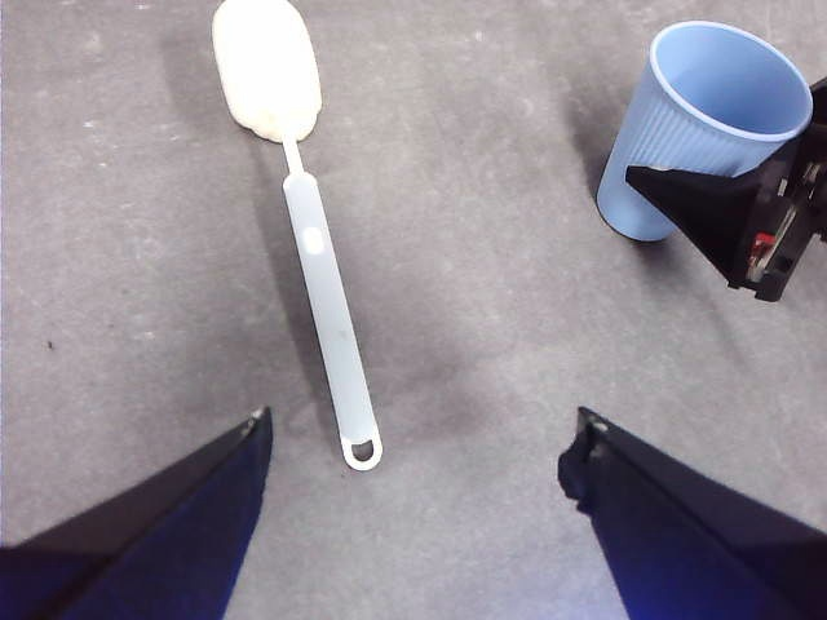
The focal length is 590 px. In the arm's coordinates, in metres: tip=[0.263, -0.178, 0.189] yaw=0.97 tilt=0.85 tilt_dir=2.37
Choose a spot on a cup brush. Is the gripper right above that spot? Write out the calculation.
Cup brush: pixel (317, 246)
Going straight down, the gripper lands at: (356, 542)
Offset right in the picture ≈ -0.031 m
Offset up in the picture ≈ 0.147 m
Picture right, in the arm's axes = (cos(yaw), sin(yaw)) = (cos(0.97), sin(0.97)) = (0.565, 0.825)
Picture up, in the arm's axes = (-sin(yaw), cos(yaw)) = (-0.825, 0.565)
Move = offset right × picture right + offset up × picture up = -0.031 × (0.565, 0.825) + 0.147 × (-0.825, 0.565) = (-0.139, 0.057) m
New position = tip + move = (0.263, -0.178) + (-0.139, 0.057) = (0.124, -0.121) m
Distance to move = √((-0.139)² + 0.057²) = 0.150 m
Lined up (within 0.02 m)? 0.150 ≥ 0.02, so no
